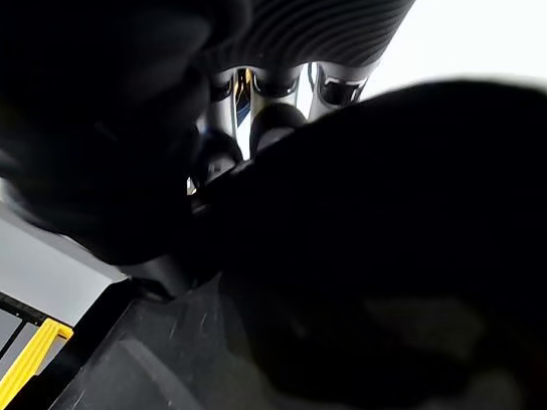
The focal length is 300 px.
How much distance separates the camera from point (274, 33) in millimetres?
65

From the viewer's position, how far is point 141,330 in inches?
3.44

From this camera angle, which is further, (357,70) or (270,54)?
(357,70)

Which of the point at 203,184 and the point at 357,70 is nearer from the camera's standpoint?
the point at 357,70

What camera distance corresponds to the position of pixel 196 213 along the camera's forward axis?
10.6 centimetres

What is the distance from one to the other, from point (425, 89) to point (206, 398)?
0.145 m

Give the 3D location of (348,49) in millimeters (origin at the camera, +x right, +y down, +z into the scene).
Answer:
(18, -38, 77)

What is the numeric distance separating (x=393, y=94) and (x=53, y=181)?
128mm

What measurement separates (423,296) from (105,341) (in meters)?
0.097

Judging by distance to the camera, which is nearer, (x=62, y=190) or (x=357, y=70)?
(x=62, y=190)

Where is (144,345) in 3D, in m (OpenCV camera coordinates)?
(-0.039, 0.043, 0.086)

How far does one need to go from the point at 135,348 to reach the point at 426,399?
0.270 feet

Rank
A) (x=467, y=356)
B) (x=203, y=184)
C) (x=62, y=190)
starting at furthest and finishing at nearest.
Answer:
(x=203, y=184), (x=467, y=356), (x=62, y=190)

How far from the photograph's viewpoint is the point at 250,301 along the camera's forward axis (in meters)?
0.107

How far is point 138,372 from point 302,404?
48 mm

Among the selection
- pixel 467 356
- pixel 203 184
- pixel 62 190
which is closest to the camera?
pixel 62 190

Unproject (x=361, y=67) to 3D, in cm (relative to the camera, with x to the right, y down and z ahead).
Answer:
(2.6, -4.1, 9.5)

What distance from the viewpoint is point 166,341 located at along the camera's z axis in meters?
0.093

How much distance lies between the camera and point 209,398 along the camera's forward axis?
0.290 feet

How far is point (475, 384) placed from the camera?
3.20 inches

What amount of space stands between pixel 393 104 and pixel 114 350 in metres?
0.138

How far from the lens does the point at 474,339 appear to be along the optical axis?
8.7 cm

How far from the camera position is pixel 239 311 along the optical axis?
4.17 inches
